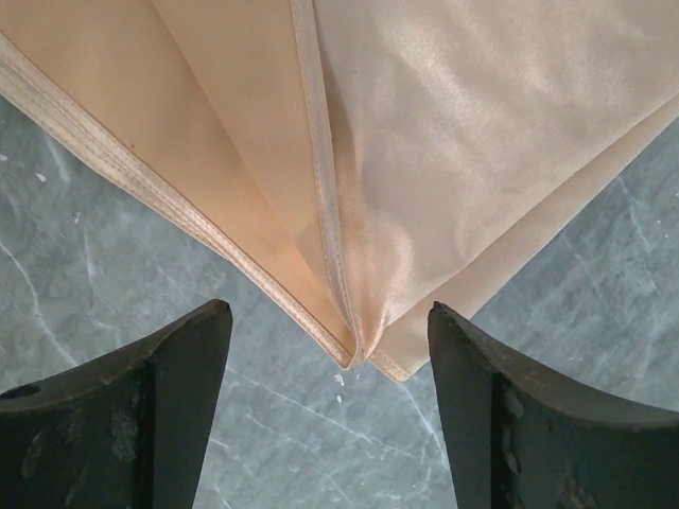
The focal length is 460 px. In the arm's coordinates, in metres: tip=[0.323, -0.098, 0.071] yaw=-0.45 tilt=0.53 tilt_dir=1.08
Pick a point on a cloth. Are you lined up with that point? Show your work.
Cloth: pixel (373, 142)
Where the gripper would land: (329, 254)
Gap right in the picture ≈ 0.019 m
Gap up in the picture ≈ 0.047 m
Picture right, in the arm's axes = (cos(yaw), sin(yaw)) = (cos(-0.45), sin(-0.45)) = (0.900, -0.435)
Picture up, in the arm's axes = (-sin(yaw), cos(yaw)) = (0.435, 0.900)
Move = gap right · picture right + gap up · picture up = 0.019 · (0.900, -0.435) + 0.047 · (0.435, 0.900) = (0.038, 0.034) m
Target = tip + move = (0.323, -0.098) + (0.038, 0.034) = (0.361, -0.064) m
Distance to move = √(0.038² + 0.034²) = 0.051 m
Lined up (within 0.02 m)? 0.051 ≥ 0.02, so no
